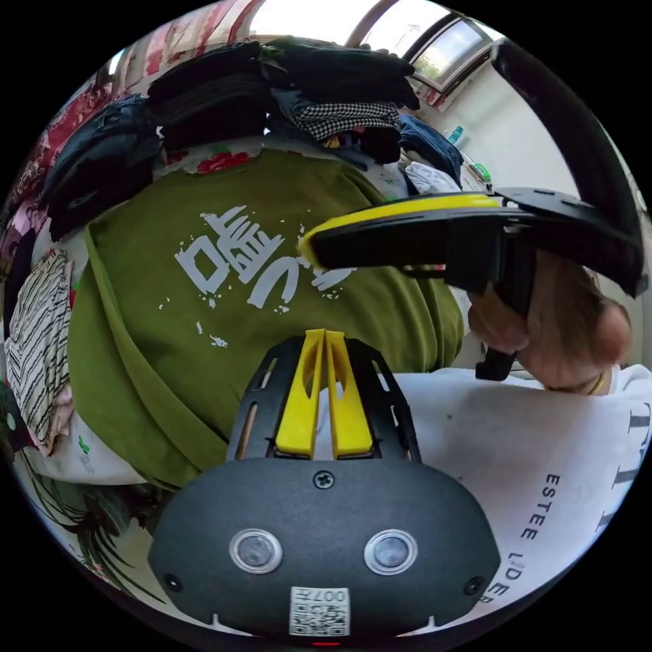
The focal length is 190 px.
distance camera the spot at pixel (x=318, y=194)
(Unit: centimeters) 32.2 centimeters.
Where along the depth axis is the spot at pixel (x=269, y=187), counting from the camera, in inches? Looks like 12.2 inches.
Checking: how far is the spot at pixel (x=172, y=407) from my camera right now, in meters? Maybe 0.197 meters.
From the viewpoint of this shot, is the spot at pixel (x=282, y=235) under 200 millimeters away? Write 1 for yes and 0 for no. 0
